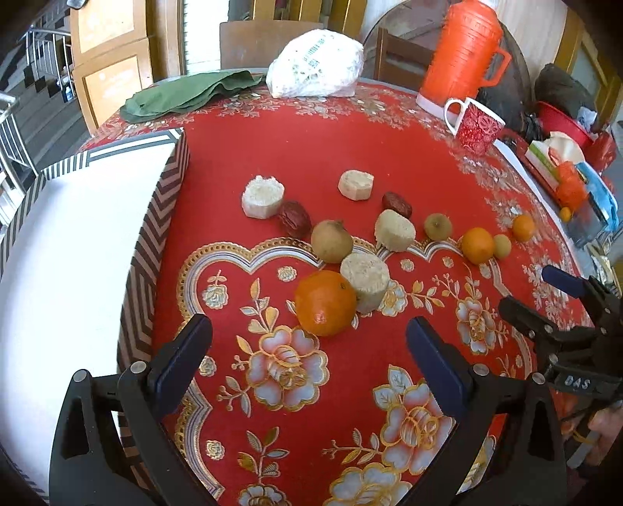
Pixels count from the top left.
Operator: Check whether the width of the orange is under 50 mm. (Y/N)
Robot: Y
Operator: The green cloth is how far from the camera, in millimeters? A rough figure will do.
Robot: about 273 mm
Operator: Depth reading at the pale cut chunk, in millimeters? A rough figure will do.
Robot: about 138 mm
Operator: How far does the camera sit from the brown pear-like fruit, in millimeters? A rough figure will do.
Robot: about 150 mm
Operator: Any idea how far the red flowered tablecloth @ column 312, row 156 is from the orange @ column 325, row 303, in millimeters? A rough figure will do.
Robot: about 173 mm
